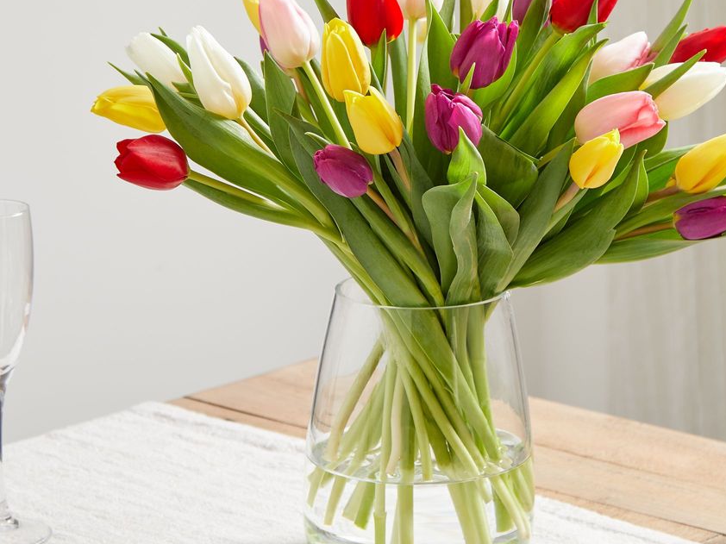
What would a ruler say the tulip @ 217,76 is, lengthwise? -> Around 5.9 cm long.
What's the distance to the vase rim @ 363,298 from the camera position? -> Approximately 114.6 cm.
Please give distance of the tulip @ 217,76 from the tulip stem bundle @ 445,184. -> 15.0 cm
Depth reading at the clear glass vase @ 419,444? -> 111.0 cm or so.
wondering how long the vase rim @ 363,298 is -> close to 11.0 cm
